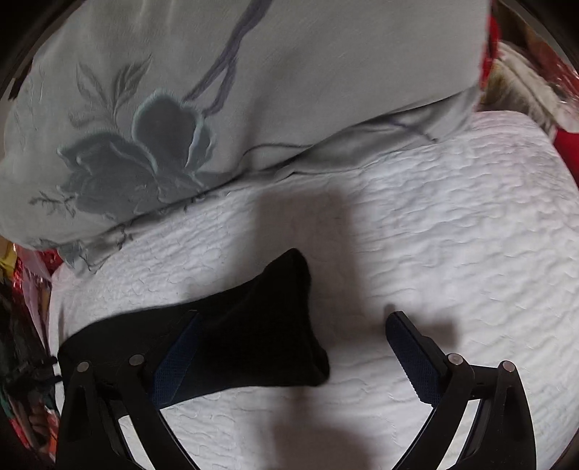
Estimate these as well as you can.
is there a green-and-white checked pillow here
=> No
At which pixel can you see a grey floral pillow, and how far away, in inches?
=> (217, 90), 3in
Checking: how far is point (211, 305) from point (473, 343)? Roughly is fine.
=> 7in
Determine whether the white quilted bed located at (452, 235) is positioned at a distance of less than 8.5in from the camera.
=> Yes
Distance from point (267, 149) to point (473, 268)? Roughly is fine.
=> 6in
